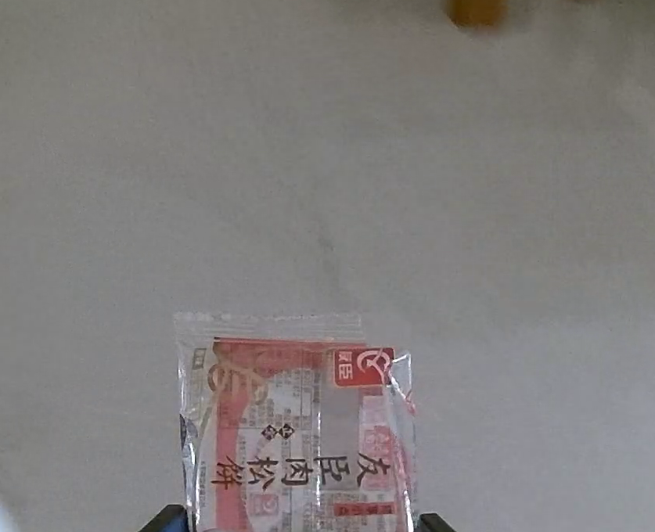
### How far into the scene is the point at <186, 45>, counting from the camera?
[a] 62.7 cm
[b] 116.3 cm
[a] 62.7 cm

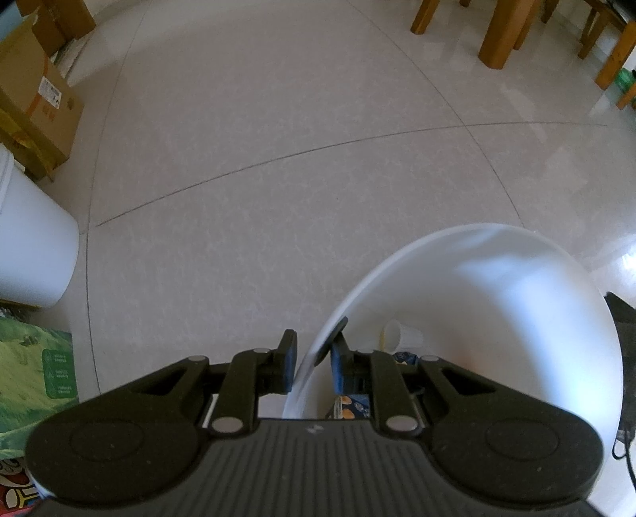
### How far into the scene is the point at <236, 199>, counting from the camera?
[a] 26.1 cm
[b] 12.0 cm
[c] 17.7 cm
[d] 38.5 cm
[d] 38.5 cm

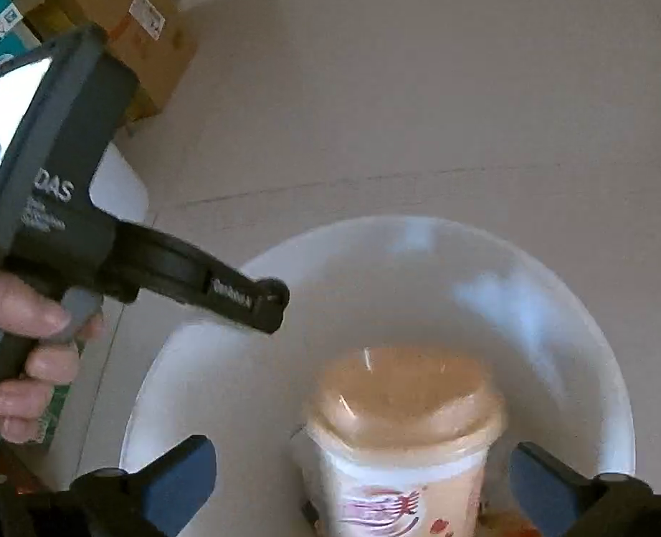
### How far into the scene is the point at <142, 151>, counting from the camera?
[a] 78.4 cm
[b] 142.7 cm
[a] 78.4 cm

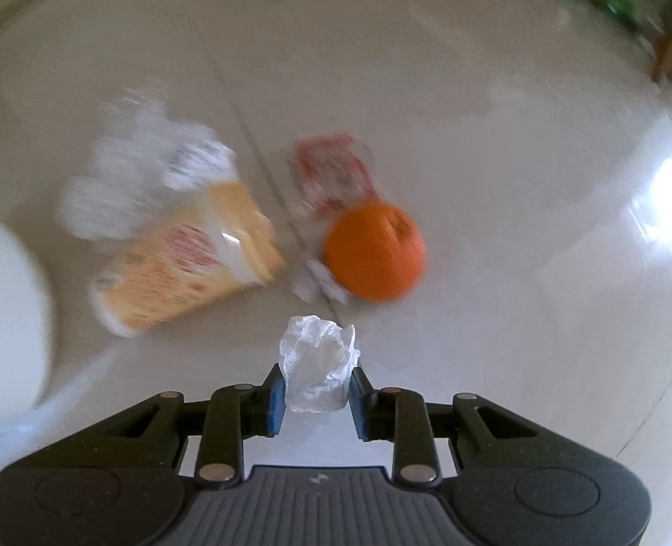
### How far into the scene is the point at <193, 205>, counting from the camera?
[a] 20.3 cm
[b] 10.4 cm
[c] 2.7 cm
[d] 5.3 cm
[a] 20.3 cm

